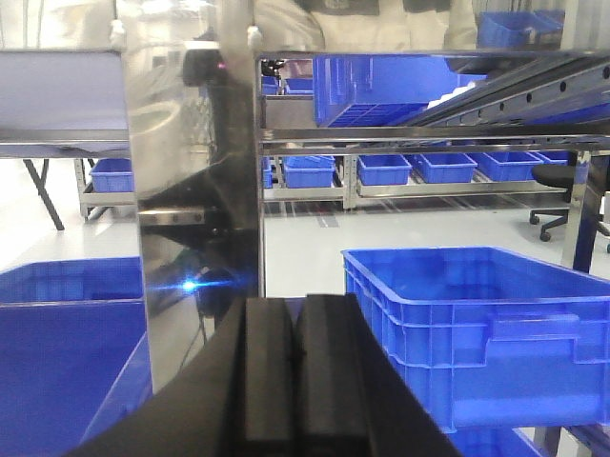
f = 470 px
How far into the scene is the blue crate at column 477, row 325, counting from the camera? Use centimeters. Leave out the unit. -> 49.7
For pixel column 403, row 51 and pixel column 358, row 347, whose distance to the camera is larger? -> pixel column 403, row 51
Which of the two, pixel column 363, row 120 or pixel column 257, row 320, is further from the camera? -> pixel column 363, row 120
